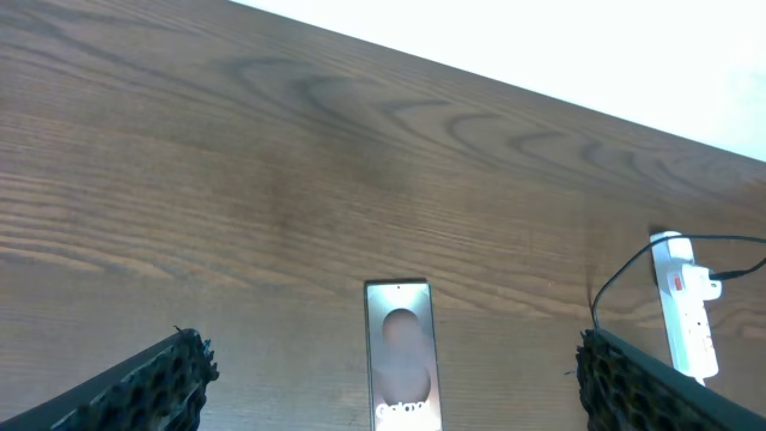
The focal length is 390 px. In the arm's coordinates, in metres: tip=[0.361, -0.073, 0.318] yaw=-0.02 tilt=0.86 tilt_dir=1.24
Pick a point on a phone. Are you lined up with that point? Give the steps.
Phone: pixel (402, 364)
Spot straight below the gripper: (270, 355)
Error right in the picture ≈ 0.139 m
Error up in the picture ≈ -0.007 m
Picture right, in the arm's axes = (cos(yaw), sin(yaw)) = (cos(-0.02), sin(-0.02)) = (1.000, -0.020)
Picture up, in the arm's axes = (-sin(yaw), cos(yaw)) = (0.020, 1.000)
Move = error right · picture right + error up · picture up = 0.139 · (1.000, -0.020) + (-0.007) · (0.020, 1.000) = (0.139, -0.010) m
Target = tip + move = (0.361, -0.073) + (0.139, -0.010) = (0.500, -0.083) m
Distance to move = √(0.139² + (-0.010)²) = 0.139 m
Lined up (within 0.02 m)? 0.139 ≥ 0.02, so no
